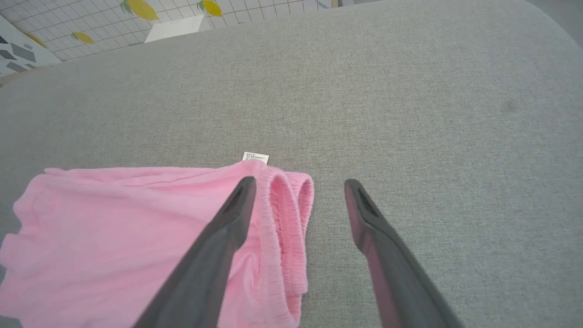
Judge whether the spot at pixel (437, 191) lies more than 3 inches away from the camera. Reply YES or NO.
YES
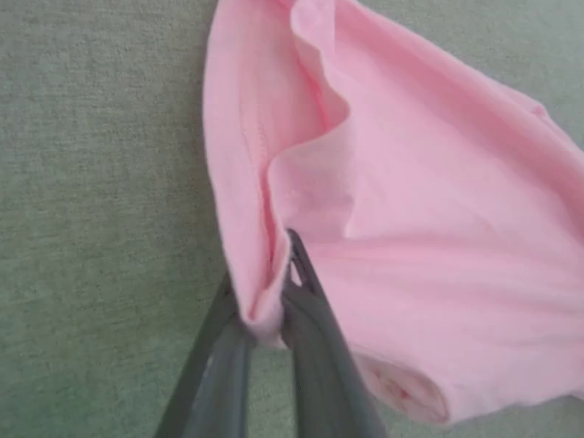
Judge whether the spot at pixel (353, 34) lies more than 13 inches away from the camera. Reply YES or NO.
NO
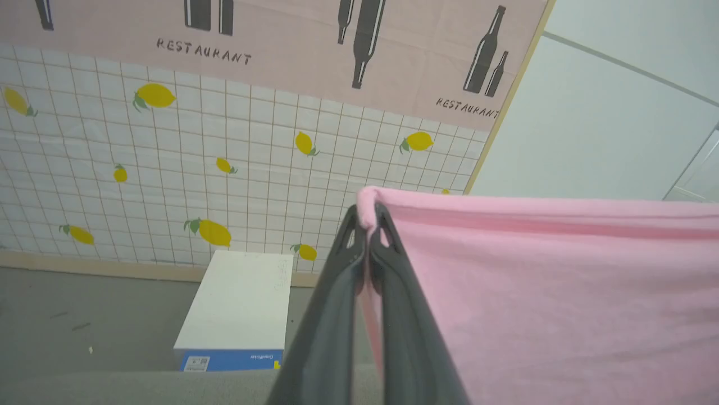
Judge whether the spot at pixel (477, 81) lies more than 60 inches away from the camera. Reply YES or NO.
NO
